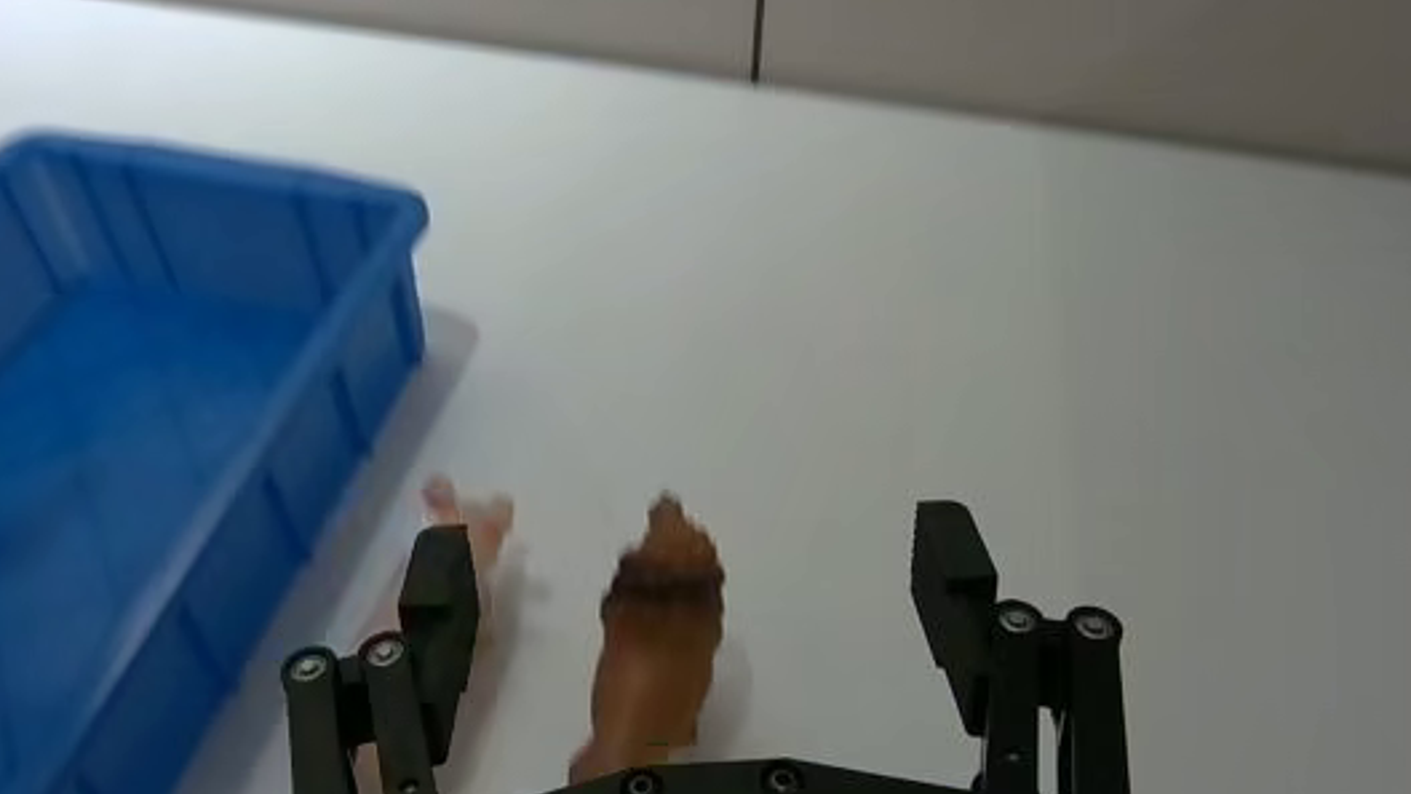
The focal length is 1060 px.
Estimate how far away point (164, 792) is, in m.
0.30
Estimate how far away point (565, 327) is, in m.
0.44
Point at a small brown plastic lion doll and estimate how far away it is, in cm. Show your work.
Pixel: (664, 594)
Opposite edges: (604, 635), (712, 656)
Apparent span = √((712 − 604)² + (656 − 635)²) = 110 px
Real span ≈ 3.2 cm
Depth = focal length × real span / apparent span = 1060 × 3.2 / 110 = 30.8 cm
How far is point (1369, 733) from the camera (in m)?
0.32
